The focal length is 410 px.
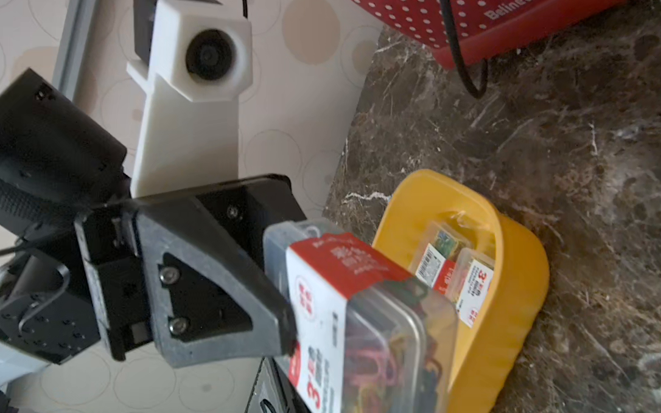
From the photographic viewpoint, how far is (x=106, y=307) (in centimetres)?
17.9

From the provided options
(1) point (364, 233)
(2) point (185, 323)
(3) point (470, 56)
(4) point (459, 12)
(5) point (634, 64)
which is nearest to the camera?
(2) point (185, 323)

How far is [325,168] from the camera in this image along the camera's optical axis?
0.791 meters

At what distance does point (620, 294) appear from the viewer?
23.5 cm

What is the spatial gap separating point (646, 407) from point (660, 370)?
21mm

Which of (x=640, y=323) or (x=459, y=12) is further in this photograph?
(x=459, y=12)

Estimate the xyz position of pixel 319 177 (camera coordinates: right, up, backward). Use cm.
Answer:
(-1.8, 4.9, -79.2)

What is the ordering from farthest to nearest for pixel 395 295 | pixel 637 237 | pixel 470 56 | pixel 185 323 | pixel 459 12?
pixel 470 56 → pixel 459 12 → pixel 637 237 → pixel 185 323 → pixel 395 295

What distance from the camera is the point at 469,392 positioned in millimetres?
268

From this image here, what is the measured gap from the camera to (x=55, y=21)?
2.027 ft

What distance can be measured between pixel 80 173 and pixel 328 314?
180 millimetres

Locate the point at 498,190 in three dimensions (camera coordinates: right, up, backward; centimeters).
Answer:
(15.0, 1.3, -35.3)

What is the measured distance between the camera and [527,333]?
0.279 meters

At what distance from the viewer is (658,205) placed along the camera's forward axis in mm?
228

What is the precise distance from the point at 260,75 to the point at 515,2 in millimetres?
487

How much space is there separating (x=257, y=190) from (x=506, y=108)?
270 millimetres

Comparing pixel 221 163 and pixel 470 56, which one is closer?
pixel 221 163

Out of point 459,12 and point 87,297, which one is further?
point 459,12

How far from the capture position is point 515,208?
329mm

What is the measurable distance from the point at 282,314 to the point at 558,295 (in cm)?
22.8

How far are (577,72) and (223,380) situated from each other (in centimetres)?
79.0

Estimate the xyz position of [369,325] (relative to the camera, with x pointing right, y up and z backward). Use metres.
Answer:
(0.010, -0.026, -0.096)

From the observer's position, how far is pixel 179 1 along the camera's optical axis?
0.532 feet
